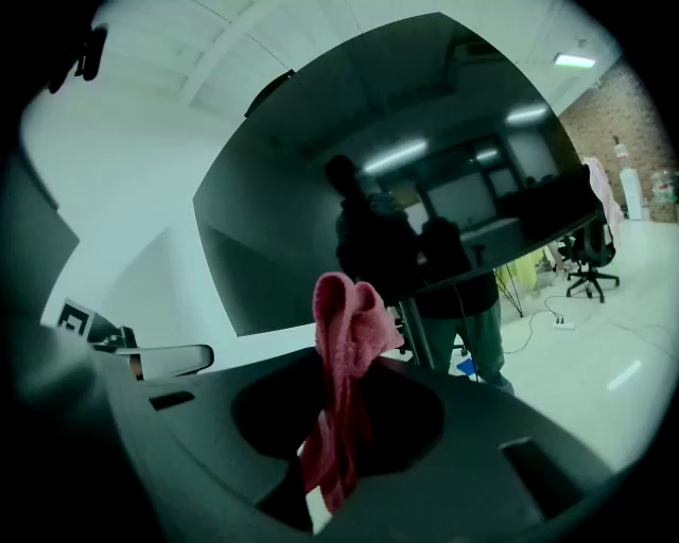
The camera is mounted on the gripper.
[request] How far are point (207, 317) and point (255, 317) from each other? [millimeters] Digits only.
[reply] 319
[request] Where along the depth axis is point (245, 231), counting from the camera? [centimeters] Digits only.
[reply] 44.9
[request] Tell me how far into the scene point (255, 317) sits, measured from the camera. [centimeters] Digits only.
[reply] 51.5
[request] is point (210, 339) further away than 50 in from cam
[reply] No.
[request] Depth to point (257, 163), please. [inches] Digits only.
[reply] 15.1
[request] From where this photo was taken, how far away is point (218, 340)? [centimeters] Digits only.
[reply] 59.4
